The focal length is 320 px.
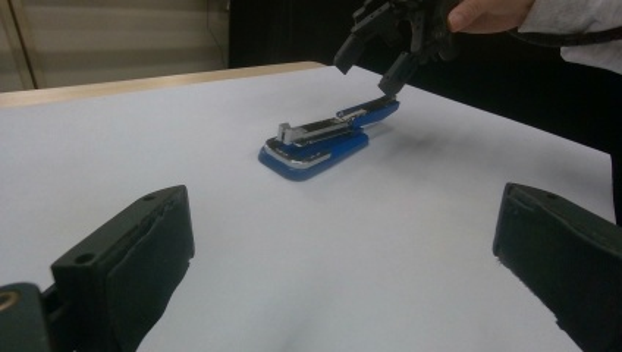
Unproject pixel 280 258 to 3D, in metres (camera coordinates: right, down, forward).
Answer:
(-0.020, 0.054, 0.210)

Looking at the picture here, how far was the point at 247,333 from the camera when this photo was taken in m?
0.16

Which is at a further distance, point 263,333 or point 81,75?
point 81,75

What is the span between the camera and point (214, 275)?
19.0 centimetres

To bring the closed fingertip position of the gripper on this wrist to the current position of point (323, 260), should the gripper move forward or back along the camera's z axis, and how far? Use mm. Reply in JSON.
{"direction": "forward", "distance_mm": 101}

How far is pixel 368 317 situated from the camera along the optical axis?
184mm

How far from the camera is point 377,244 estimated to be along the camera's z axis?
0.24m

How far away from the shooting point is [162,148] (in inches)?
11.50

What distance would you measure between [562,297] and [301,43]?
1392mm

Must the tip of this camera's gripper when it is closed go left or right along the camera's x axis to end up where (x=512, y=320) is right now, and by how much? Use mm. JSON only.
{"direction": "right", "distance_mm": 118}

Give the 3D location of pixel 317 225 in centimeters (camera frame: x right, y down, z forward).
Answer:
(0.5, 3.7, 24.3)

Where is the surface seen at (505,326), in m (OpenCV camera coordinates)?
(0.120, 0.093, 0.195)

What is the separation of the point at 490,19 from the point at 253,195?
0.933ft

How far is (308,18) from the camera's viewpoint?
1.26 metres

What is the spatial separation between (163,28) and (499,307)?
1662 millimetres

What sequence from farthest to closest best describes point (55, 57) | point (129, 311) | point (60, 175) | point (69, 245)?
1. point (55, 57)
2. point (60, 175)
3. point (69, 245)
4. point (129, 311)

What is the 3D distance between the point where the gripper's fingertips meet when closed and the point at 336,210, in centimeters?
15.0

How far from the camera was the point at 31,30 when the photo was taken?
3.725ft

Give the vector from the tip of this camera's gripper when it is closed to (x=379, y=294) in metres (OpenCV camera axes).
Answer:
(0.033, 0.066, 0.086)

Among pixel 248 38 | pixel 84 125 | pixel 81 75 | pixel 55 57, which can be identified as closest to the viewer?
pixel 84 125

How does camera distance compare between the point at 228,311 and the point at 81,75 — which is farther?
the point at 81,75

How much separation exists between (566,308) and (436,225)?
0.674 ft

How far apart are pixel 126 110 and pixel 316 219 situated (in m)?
0.25

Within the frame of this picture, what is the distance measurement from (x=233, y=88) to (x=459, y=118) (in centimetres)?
36.0

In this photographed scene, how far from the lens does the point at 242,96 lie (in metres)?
0.43

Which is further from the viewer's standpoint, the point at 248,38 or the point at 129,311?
the point at 248,38

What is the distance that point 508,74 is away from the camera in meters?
0.74
